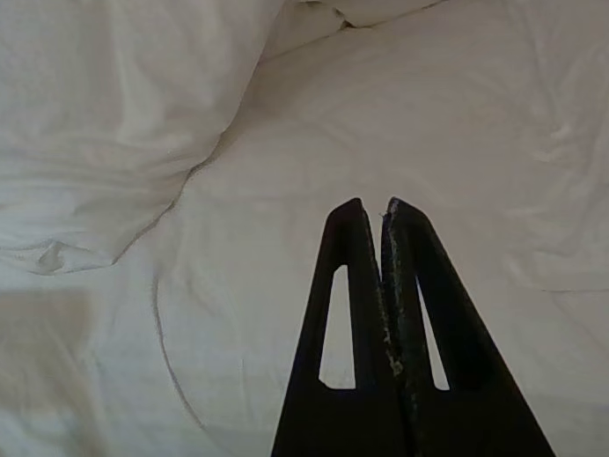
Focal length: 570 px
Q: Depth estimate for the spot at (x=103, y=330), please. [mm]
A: 438
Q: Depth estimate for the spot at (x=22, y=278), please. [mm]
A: 459
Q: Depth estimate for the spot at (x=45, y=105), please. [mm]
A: 499
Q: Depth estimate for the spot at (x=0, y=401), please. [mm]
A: 462
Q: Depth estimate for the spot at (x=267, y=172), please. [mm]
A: 541
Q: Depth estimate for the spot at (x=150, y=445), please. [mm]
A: 459
